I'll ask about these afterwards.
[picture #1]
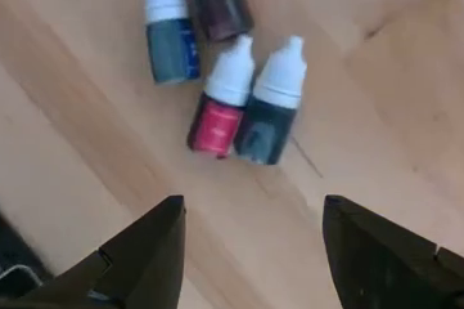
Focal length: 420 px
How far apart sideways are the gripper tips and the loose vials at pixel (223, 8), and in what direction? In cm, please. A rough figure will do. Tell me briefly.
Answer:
Around 1 cm to the left.
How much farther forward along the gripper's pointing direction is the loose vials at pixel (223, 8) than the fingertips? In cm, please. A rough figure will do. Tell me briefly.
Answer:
Roughly 6 cm ahead of the tips.
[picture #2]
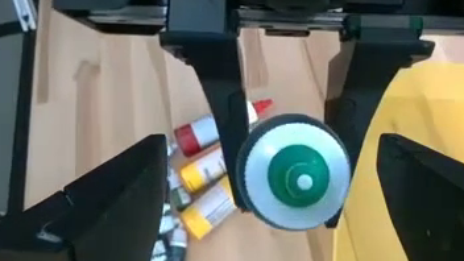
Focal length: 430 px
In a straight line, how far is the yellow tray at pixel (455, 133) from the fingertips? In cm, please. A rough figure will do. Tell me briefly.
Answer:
roughly 44 cm
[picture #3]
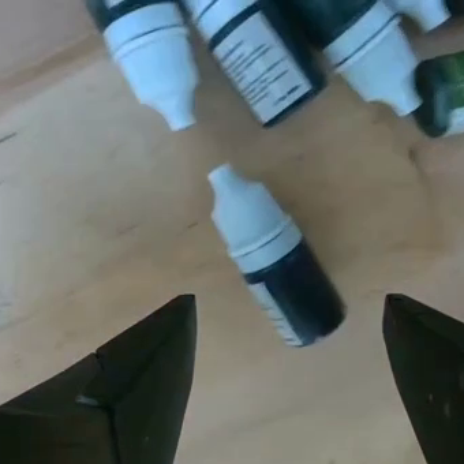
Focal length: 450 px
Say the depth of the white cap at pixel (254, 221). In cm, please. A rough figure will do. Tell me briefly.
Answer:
10 cm.
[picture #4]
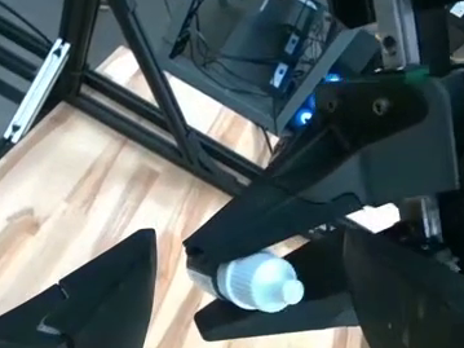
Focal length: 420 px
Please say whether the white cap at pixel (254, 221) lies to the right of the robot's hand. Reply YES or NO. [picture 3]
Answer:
NO
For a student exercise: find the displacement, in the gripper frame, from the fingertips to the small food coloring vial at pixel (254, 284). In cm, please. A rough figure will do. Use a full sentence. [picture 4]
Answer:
Move the gripper 0 cm to the left, 1 cm down and 0 cm back.
